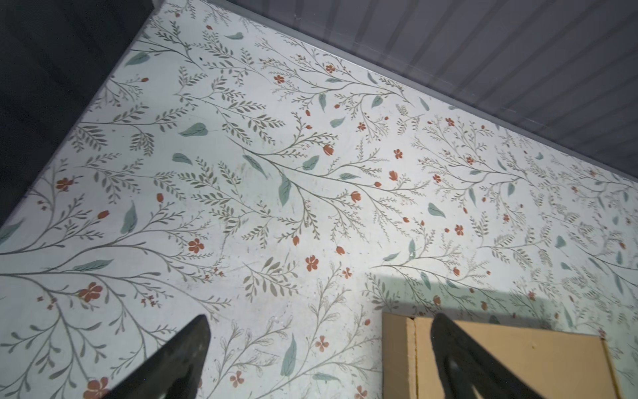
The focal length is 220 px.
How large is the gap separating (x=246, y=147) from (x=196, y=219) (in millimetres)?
103

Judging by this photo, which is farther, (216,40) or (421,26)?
(421,26)

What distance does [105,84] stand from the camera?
268 mm

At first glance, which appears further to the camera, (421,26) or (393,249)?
(421,26)

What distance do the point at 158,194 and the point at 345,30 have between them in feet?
1.269

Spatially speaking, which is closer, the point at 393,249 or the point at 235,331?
the point at 235,331

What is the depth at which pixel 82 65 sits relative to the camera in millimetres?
272

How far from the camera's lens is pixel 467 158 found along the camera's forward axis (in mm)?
396

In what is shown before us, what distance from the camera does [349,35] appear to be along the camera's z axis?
40.4cm

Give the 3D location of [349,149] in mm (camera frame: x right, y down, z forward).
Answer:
(45, -71, 333)

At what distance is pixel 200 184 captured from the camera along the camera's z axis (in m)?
0.260

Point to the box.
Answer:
[511,362]

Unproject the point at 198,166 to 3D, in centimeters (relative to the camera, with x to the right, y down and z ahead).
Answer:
(-14.3, -3.7, 26.5)

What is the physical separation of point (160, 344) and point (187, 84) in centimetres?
28.3

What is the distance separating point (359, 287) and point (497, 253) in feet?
0.789

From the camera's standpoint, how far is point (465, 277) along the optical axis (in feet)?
1.041

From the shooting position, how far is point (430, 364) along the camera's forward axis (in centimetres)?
21.5

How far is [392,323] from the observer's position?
24.5 cm
